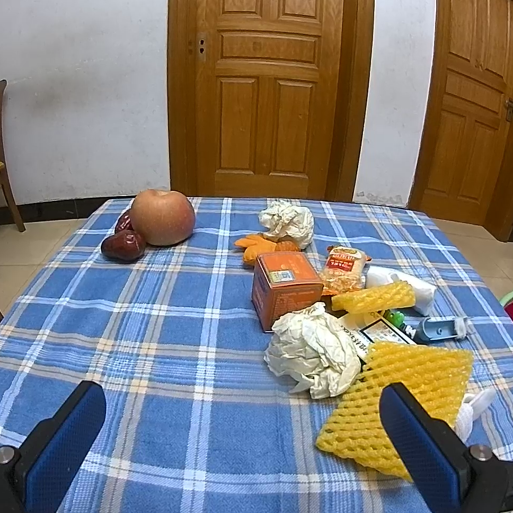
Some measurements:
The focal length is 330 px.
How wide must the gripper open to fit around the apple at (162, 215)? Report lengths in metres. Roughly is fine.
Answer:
approximately 0.07 m
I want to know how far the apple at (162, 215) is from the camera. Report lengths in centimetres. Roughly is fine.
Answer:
approximately 34 cm
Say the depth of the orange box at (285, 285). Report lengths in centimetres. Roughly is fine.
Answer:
approximately 24 cm
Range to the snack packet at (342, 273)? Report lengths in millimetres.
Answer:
approximately 294 mm
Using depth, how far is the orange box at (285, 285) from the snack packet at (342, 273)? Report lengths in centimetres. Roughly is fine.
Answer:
approximately 8 cm
